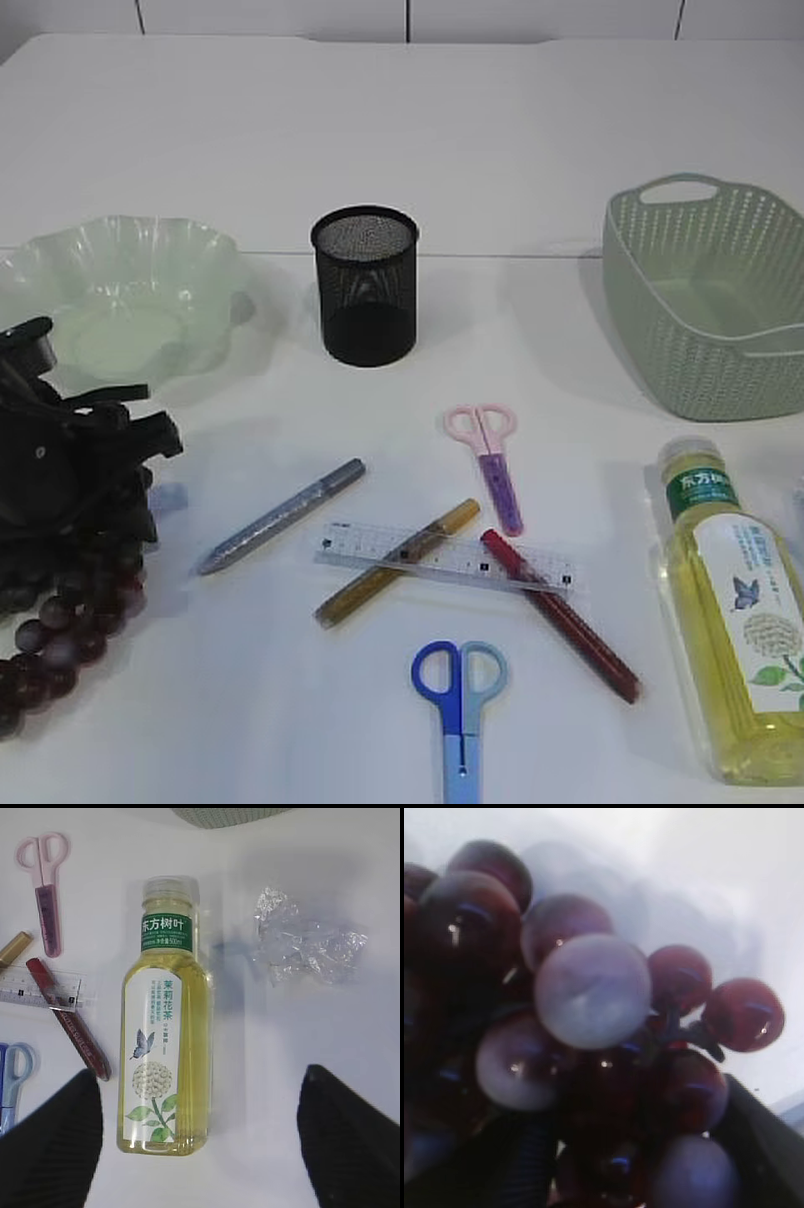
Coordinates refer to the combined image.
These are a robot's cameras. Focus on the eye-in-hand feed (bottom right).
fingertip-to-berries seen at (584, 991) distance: 5.9 centimeters.
